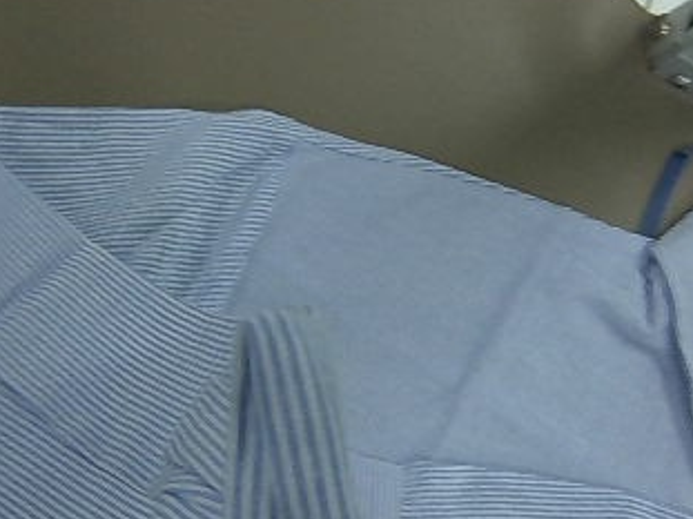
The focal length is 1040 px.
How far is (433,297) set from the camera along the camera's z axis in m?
0.442

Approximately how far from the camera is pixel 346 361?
0.423 m

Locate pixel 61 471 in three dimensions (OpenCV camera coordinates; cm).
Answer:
(-10.5, 7.8, 37.8)

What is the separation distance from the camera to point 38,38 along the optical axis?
40.6cm

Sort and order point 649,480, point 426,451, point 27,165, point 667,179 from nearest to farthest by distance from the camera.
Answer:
point 27,165 < point 426,451 < point 649,480 < point 667,179

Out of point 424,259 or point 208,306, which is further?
point 424,259

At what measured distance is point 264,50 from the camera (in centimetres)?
43.8

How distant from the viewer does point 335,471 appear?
0.172 m

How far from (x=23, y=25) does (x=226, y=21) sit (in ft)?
0.271

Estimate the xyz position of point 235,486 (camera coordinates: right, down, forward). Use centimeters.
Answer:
(-1.9, 3.8, 17.3)

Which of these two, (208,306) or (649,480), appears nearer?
(208,306)

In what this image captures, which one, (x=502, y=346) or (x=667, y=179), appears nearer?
(x=502, y=346)

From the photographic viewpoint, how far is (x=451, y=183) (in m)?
0.455

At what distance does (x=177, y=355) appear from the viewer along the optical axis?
0.400m

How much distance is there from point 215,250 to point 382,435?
0.331ft

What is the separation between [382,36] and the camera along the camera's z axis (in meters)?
0.457

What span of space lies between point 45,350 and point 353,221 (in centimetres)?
13.6

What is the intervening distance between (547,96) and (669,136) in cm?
6.7

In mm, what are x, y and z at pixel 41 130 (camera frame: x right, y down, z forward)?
(-119, -50, 398)

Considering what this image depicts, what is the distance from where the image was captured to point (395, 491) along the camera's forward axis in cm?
41.8

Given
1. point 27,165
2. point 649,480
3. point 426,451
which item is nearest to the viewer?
point 27,165

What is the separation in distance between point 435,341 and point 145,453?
5.09 inches

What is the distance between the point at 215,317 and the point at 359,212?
7.8 centimetres
